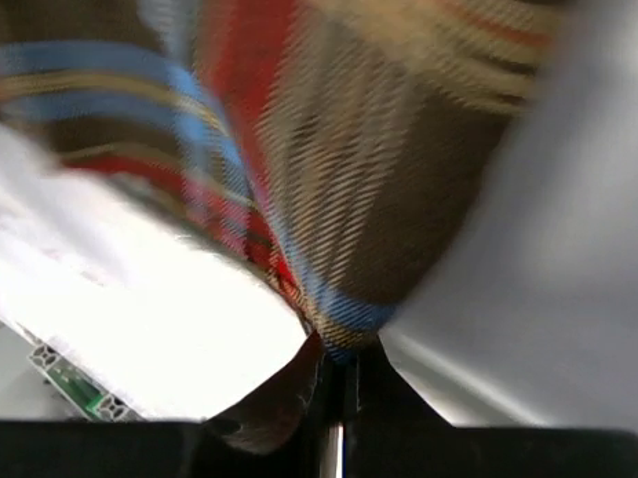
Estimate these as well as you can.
the plaid fabric at x=342, y=317 z distance from camera ... 12.1 cm.
the point at x=584, y=39 observed depth ... 7.4 cm.
how much farther the point at x=245, y=164 is than the point at x=233, y=423 ... 6.0 cm.
